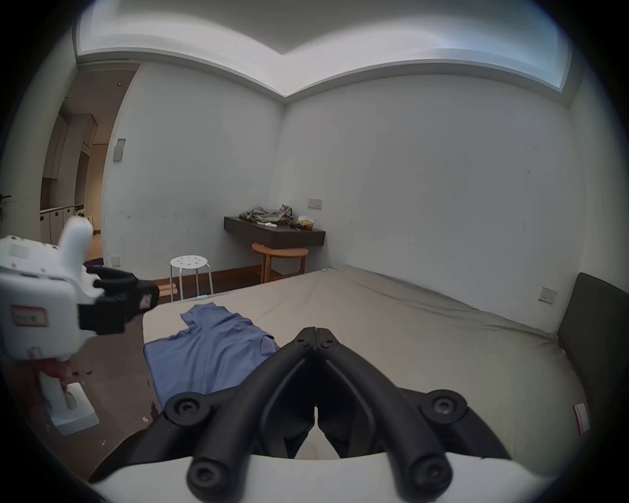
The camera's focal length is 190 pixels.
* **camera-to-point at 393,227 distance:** 1.4 m
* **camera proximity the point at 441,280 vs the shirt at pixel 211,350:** the shirt at pixel 211,350
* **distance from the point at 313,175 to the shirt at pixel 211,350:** 1.8 m
